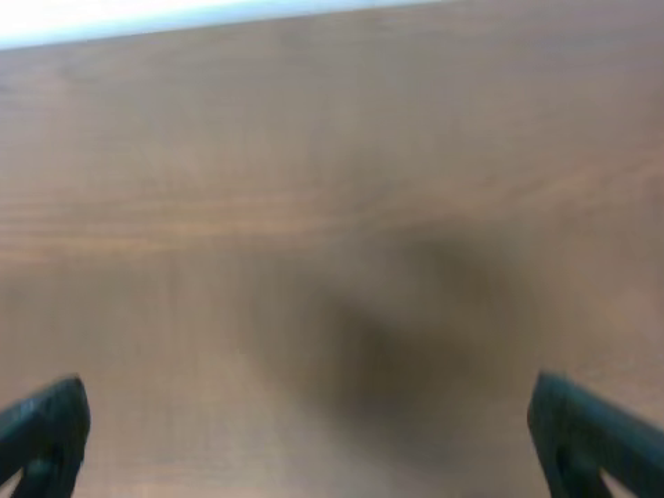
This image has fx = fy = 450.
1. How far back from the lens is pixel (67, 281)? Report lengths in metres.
I'd estimate 0.320 m.
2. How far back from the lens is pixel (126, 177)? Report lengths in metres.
I'd estimate 0.374 m.
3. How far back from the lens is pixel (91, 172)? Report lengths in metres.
I'd estimate 0.378 m.
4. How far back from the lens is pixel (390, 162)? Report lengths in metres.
I'd estimate 0.374 m.
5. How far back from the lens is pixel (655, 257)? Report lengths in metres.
I'd estimate 0.319 m.
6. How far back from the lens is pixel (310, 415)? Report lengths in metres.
I'd estimate 0.267 m.
